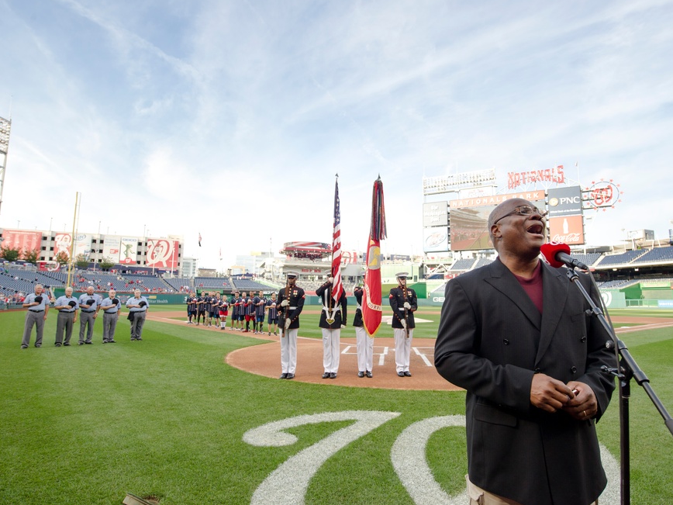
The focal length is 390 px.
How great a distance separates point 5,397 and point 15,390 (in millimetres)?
524

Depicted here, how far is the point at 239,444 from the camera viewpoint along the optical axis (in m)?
4.53

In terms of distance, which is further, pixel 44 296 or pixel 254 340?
pixel 254 340

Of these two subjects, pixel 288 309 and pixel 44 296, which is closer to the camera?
pixel 288 309

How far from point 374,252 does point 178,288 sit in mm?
54623

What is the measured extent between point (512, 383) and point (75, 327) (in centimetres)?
2317

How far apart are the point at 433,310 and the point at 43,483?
37770mm

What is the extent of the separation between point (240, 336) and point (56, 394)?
35.6ft

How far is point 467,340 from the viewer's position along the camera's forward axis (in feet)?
6.43

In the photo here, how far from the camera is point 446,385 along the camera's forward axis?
7.70 m

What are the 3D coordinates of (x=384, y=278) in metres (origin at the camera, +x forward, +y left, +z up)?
(74.31, -9.37, -5.14)

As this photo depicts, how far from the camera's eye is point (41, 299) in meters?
12.6

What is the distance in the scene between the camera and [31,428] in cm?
508

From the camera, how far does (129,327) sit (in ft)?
66.5

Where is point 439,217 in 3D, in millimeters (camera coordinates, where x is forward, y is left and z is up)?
(58840, -15969, 5357)

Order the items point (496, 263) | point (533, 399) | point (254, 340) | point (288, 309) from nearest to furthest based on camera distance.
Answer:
point (533, 399) < point (496, 263) < point (288, 309) < point (254, 340)

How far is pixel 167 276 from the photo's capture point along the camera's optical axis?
77.7m

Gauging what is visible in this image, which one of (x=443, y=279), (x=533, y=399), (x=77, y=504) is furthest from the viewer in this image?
(x=443, y=279)

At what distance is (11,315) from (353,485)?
3168 centimetres

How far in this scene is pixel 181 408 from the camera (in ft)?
19.5

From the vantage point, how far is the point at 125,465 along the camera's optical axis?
401 cm

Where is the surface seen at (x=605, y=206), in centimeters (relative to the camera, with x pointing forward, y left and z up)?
(4777, -3455, 584)
